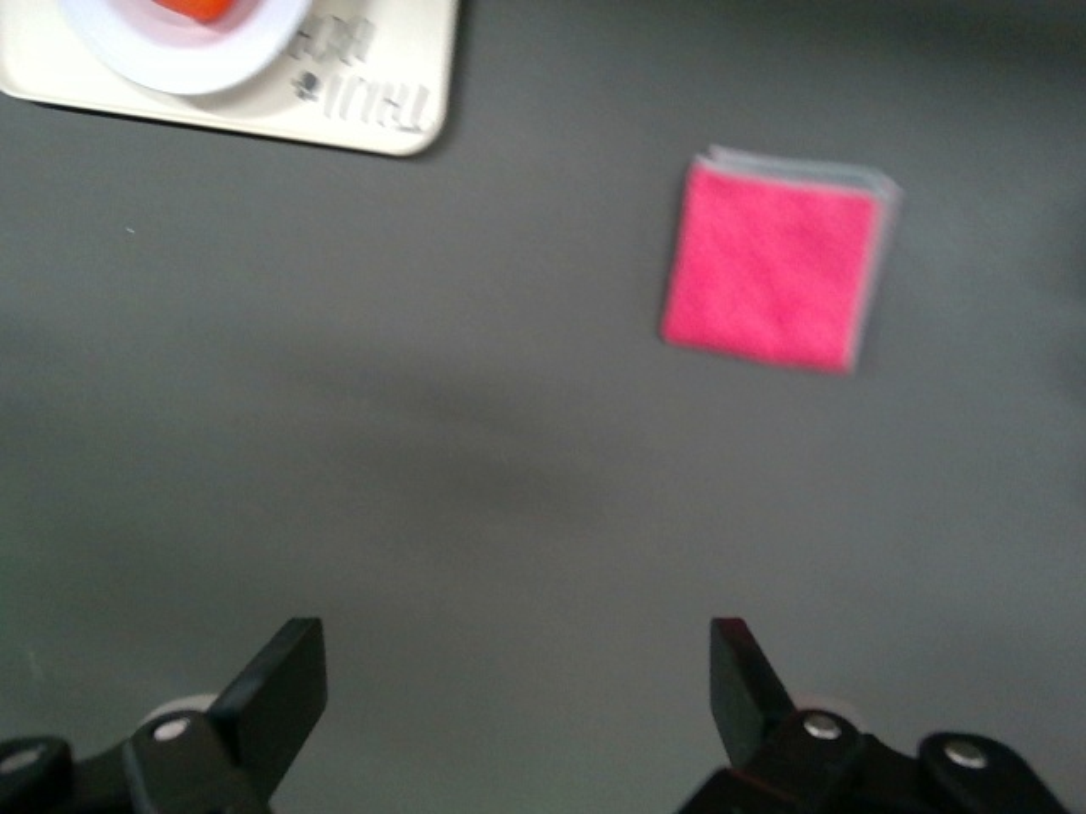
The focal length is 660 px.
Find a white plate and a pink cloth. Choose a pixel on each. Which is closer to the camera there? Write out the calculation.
White plate: at (160, 50), depth ≈ 48.1 cm
Pink cloth: at (778, 246), depth ≈ 40.6 cm
Depths: 40.6 < 48.1
Closer: pink cloth
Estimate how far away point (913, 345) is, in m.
0.418
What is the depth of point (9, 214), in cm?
54.5
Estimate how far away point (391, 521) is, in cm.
52.7
